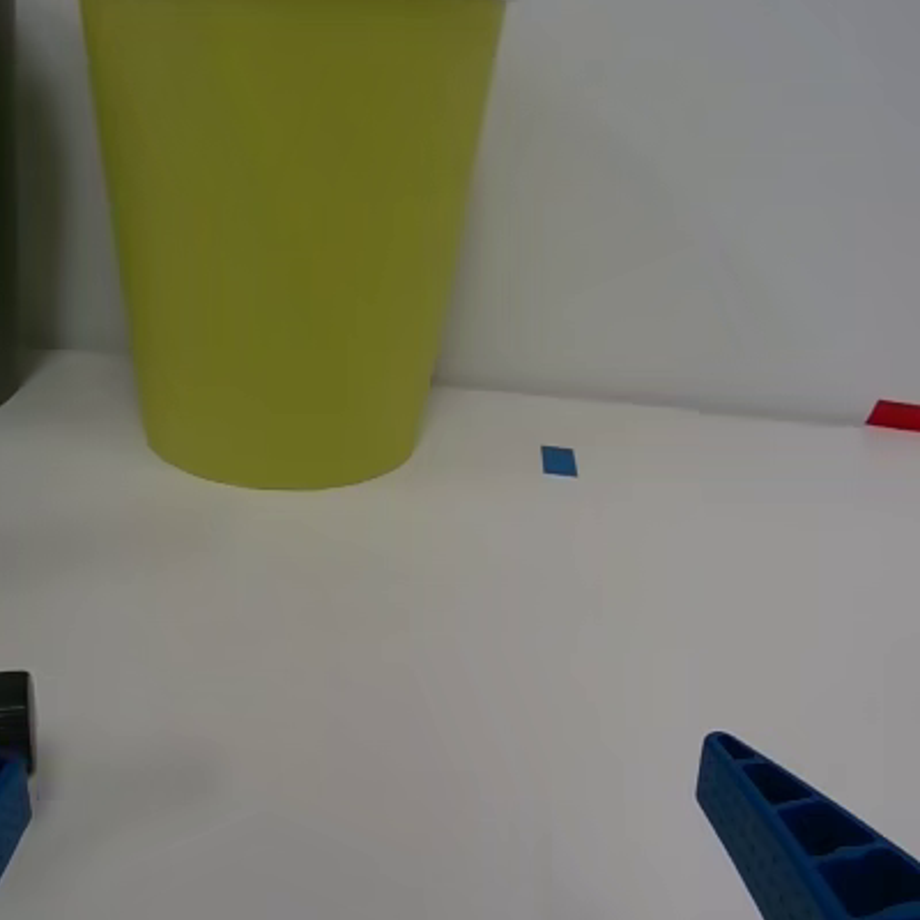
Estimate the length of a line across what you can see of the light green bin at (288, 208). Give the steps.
True size ≈ 16.7 cm
Opposite edges: (113, 219), (457, 239)
Apparent size = √((457 - 113)² + (239 - 219)²) = 345 px
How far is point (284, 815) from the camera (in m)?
0.277
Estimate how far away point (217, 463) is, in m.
0.456
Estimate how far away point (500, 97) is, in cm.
51.7
